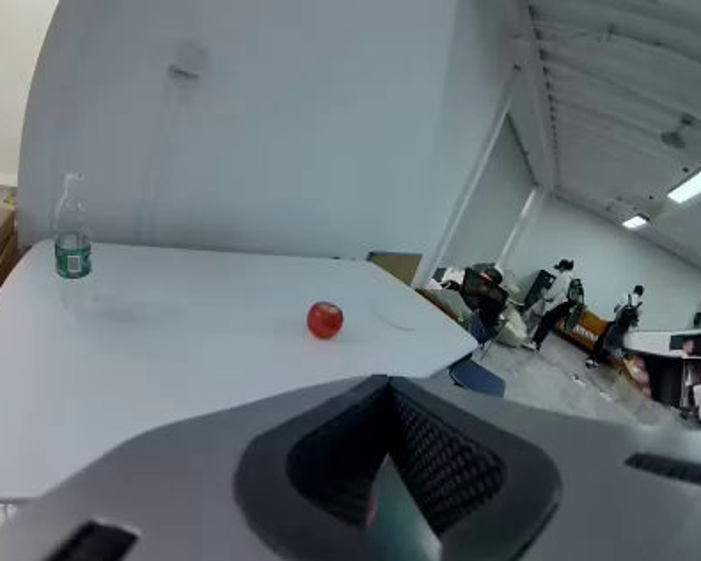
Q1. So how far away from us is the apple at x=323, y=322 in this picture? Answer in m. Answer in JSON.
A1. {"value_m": 0.572}

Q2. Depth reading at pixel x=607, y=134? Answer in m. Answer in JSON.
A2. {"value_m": 1.768}

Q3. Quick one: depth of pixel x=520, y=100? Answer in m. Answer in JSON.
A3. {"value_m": 1.850}

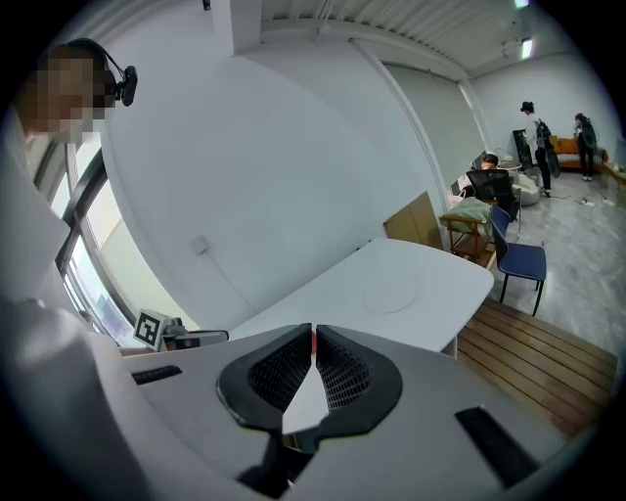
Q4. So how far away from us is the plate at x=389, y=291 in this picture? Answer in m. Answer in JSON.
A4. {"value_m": 0.426}

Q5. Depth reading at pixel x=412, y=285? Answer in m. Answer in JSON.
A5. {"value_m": 0.393}

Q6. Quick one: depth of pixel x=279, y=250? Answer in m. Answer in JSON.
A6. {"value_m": 0.806}

